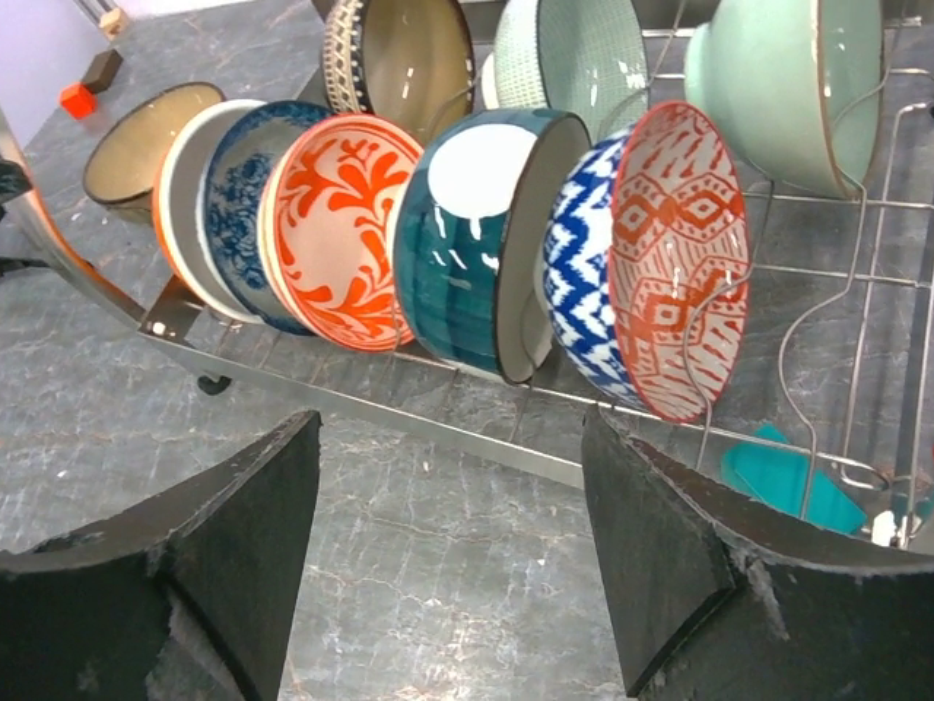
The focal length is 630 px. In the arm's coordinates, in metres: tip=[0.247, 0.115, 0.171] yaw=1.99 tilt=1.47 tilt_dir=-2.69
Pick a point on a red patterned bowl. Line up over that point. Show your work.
Red patterned bowl: pixel (680, 262)
Going straight down, the gripper lands at: (576, 580)
Gap right in the image ~ 0.069 m
Gap up in the image ~ 0.113 m
Image right, in the arm's axes = (cos(yaw), sin(yaw)) = (cos(1.99), sin(1.99)) = (-0.407, 0.913)
Image up, in the arm's axes = (-sin(yaw), cos(yaw)) = (-0.913, -0.407)
Move = gap right * image right + gap up * image up = 0.069 * (-0.407, 0.913) + 0.113 * (-0.913, -0.407) = (-0.131, 0.017) m
Target = tip + move = (0.247, 0.115) + (-0.131, 0.017) = (0.116, 0.132) m
Length of the move = sqrt((-0.131)**2 + 0.017**2) = 0.132 m
Lined up to begin with (within 0.02 m)? 0.132 >= 0.02, so no
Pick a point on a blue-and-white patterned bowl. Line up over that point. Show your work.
Blue-and-white patterned bowl: pixel (581, 222)
Going straight down, the gripper lands at: (576, 580)
Gap right in the image ~ 0.035 m
Gap up in the image ~ 0.079 m
Image right, in the arm's axes = (cos(yaw), sin(yaw)) = (cos(1.99), sin(1.99)) = (-0.407, 0.913)
Image up, in the arm's axes = (-sin(yaw), cos(yaw)) = (-0.913, -0.407)
Move = gap right * image right + gap up * image up = 0.035 * (-0.407, 0.913) + 0.079 * (-0.913, -0.407) = (-0.086, 0.000) m
Target = tip + move = (0.247, 0.115) + (-0.086, 0.000) = (0.161, 0.115) m
Length of the move = sqrt((-0.086)**2 + 0.000**2) = 0.086 m
Lined up to begin with (within 0.02 m)? 0.086 >= 0.02, so no
